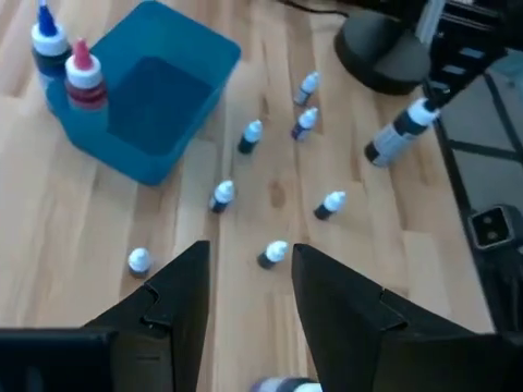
1. Which way should I jog the tool to line it up with the blue-tipped bottle at (x=50, y=43), left or right?
Left.
2. On which side, left or right, of the fingers is the red cap?
Left.
3. Along the approach vector, what's the offset from the TCP to the red cap? Measure in centimeters.
20.3cm.
4. Is the blue-tipped bottle at (x=50, y=43) beyond where the jaws end up after a 44cm advance along their pointing direction?
Nope.
